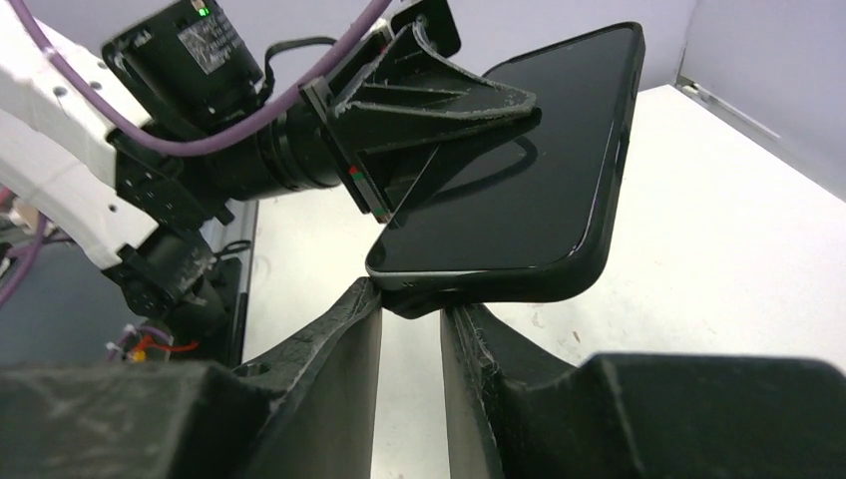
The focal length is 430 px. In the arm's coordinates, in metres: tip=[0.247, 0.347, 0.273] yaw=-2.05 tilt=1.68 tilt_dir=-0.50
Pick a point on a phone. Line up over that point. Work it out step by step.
Phone: pixel (495, 237)
Where the gripper would land: (411, 291)
Error right in the picture ≈ 0.029 m
Error up in the picture ≈ -0.008 m (as if seen from straight overhead; perspective puts the point's pixel above the landing spot)
Picture right, in the arm's axes = (cos(yaw), sin(yaw)) = (cos(-2.05), sin(-2.05)) = (-0.461, -0.887)
Picture up, in the arm's axes = (-sin(yaw), cos(yaw)) = (0.887, -0.461)
Move = error right · picture right + error up · picture up = 0.029 · (-0.461, -0.887) + (-0.008) · (0.887, -0.461) = (-0.020, -0.022) m
New position = tip + move = (0.247, 0.347) + (-0.020, -0.022) = (0.227, 0.325) m
Length of the move = √((-0.020)² + (-0.022)²) = 0.030 m
Lined up before moving (within 0.02 m)? 0.030 ≥ 0.02, so no
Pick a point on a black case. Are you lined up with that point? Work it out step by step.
Black case: pixel (551, 283)
Where the gripper would land: (411, 291)
Error right in the picture ≈ 0.040 m
Error up in the picture ≈ -0.027 m
Picture right, in the arm's axes = (cos(yaw), sin(yaw)) = (cos(-2.05), sin(-2.05)) = (-0.461, -0.887)
Picture up, in the arm's axes = (-sin(yaw), cos(yaw)) = (0.887, -0.461)
Move = error right · picture right + error up · picture up = 0.040 · (-0.461, -0.887) + (-0.027) · (0.887, -0.461) = (-0.042, -0.023) m
New position = tip + move = (0.247, 0.347) + (-0.042, -0.023) = (0.205, 0.324) m
Length of the move = √((-0.042)² + (-0.023)²) = 0.048 m
Lined up (within 0.02 m)? 0.048 ≥ 0.02, so no
